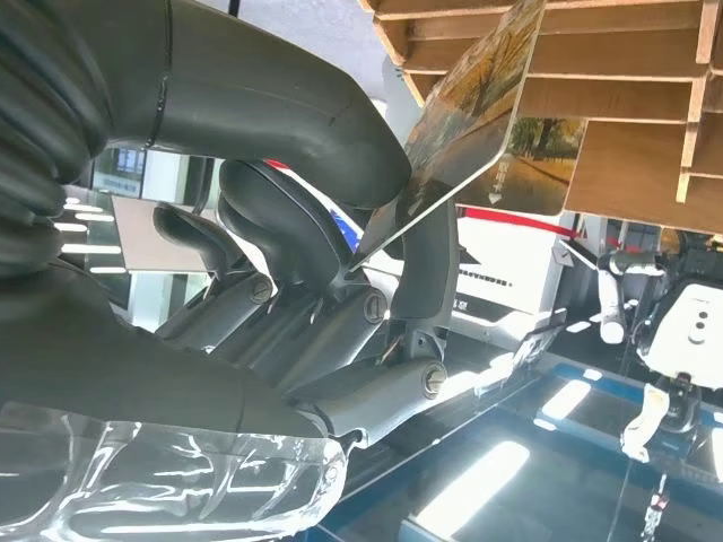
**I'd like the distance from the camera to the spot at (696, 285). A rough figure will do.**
around 1.6 metres

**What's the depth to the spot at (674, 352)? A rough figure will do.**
around 1.7 metres

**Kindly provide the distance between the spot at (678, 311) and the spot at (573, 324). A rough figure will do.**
around 4.2 metres

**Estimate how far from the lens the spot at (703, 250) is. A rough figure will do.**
around 1.7 metres

